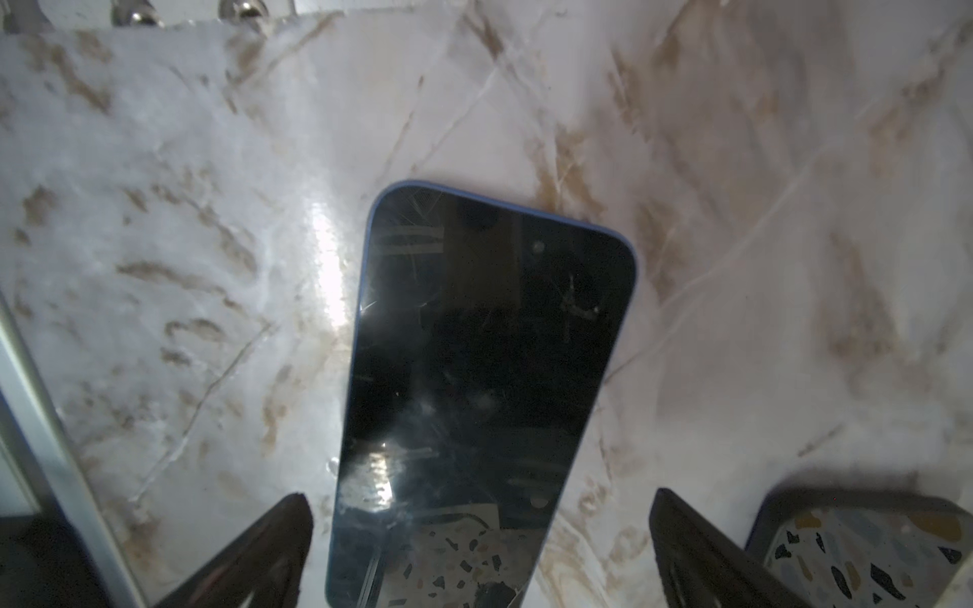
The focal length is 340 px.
How much lateral travel brings the tool tip in line with the black phone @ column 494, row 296? Measure in cm. Reply in plain English. -> The left/right displacement of the black phone relative to the tool tip is 0.4cm to the right.
Seen from my wrist camera, is the black phone above or below my line, and how far? Measure in cm. Reply in plain English. -> Aligning the fingers with the black phone, as seen in the wrist camera, takes a vertical move of 5.0cm up.
Please estimate how far the black phone lies ahead of the gripper tips along its pointing axis. Measure in cm. Reply in plain English. -> In the pointing direction, the distance still to close between the jaws and the black phone is 2.3cm.
